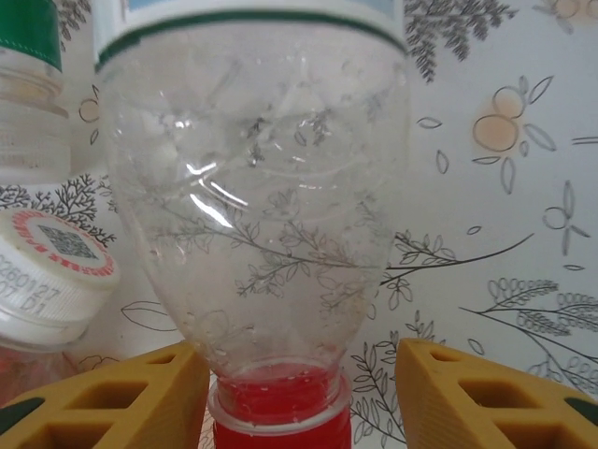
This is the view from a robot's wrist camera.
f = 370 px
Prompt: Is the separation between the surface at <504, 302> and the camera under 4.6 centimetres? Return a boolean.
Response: false

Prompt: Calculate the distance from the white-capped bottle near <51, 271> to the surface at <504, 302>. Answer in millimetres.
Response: around 116 millimetres

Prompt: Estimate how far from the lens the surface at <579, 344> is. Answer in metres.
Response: around 0.104 metres

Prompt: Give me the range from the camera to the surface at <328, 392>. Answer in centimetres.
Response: around 8.0 centimetres

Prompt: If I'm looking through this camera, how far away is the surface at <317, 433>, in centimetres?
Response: around 7.4 centimetres

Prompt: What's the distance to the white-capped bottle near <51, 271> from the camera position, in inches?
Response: around 3.0 inches

